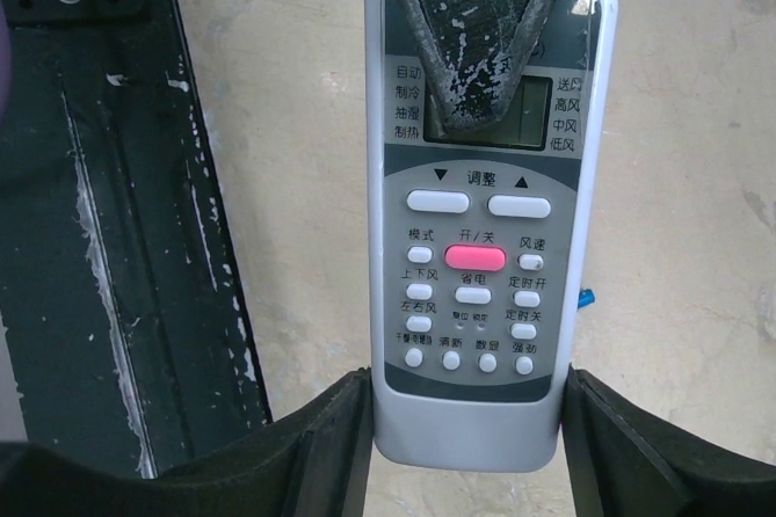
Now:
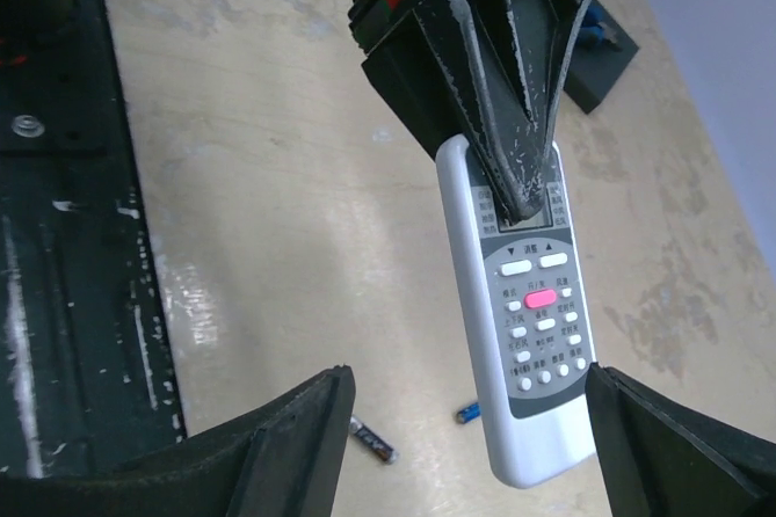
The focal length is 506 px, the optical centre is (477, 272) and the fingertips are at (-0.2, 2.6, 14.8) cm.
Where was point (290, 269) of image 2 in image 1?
[348, 145]
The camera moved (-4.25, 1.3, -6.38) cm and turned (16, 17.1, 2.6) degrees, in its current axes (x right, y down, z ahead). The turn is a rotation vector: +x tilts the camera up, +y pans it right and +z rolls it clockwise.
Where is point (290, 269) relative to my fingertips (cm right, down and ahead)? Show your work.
Match in image 1: (348, 145)
Lens distortion: small
Without the rotation = (348, 145) rotated by (-16, -17.1, -2.6) degrees = (171, 293)
Disparity in x = 171 − 290 = -119 px
Pixels from centre = 171 − 477 = -306 px
Depth = (focal length × move right − pixels from centre × move ahead) ÷ disparity = (506 × (-4.25) − (-306) × (-6.38)) ÷ (-119) = (-2150.5 − 1952.28) ÷ (-119) = -4102.78 ÷ (-119) = 34.5 cm
Right of the camera = (x − centre x) × depth ÷ focal length = (290 − 477) × 34.5 ÷ 506 = -12.8 cm
Down from the camera = (y − centre y) × depth ÷ focal length = (269 − 272) × 34.5 ÷ 506 = -0.2 cm
Offset = (right, down, depth) − fingertips = (-12.8, -0.2, 34.5) − (-0.2, 2.6, 14.8) = (-12.6, -2.8, 19.7) cm
Would the fingertips close on that exact spot? no
